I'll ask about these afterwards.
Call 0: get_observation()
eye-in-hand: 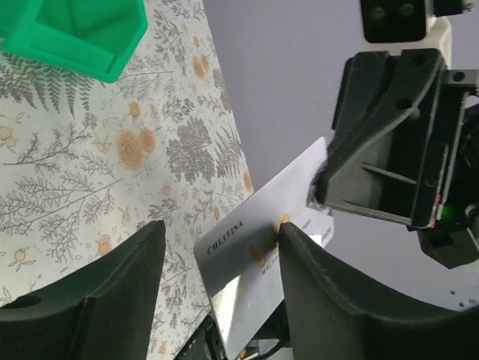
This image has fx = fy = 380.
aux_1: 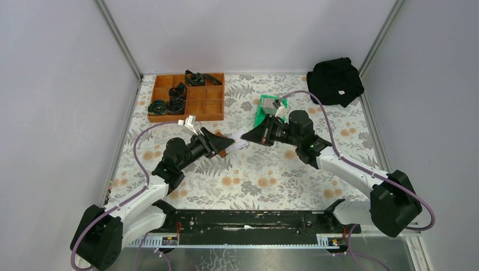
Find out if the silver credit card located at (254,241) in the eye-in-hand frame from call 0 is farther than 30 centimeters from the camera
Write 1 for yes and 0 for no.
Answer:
0
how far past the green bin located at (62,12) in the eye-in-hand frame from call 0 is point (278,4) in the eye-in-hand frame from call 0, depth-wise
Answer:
That's about 37.6 centimeters.
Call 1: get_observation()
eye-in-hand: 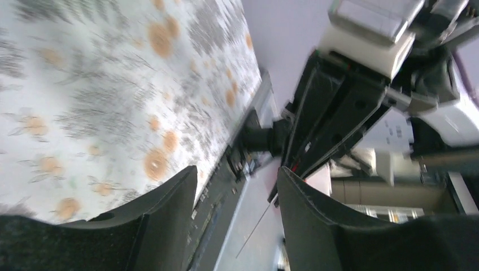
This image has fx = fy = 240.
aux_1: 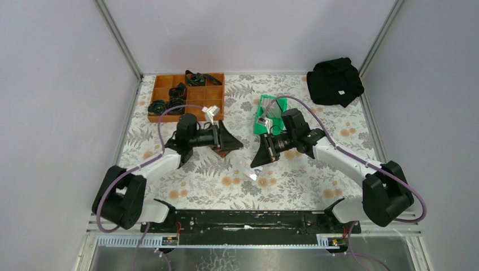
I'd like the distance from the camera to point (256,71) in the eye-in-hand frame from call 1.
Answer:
Maybe 70.5 centimeters.
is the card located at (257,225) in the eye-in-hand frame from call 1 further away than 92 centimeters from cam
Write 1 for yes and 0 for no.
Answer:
0
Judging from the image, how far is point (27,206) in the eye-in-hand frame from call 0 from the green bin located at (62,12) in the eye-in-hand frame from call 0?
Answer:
I'd say 19.9 centimeters.
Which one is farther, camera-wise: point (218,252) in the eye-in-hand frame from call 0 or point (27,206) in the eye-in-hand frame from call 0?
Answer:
Point (27,206) in the eye-in-hand frame from call 0 is more distant.
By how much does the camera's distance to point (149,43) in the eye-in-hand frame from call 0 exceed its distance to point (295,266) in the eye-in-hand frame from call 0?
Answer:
About 40.5 centimeters further away.
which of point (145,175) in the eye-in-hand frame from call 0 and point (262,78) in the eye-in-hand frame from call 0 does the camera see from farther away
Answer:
Point (262,78) in the eye-in-hand frame from call 0 is the farther one.
